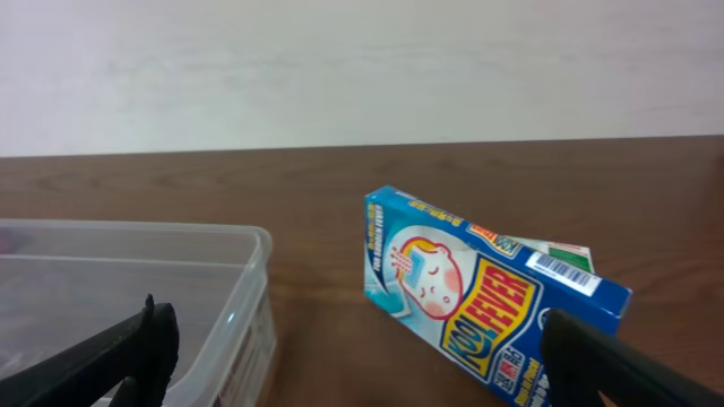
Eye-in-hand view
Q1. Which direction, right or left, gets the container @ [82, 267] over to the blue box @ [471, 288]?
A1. Right

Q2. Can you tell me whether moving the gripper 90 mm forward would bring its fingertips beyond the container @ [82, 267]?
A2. No

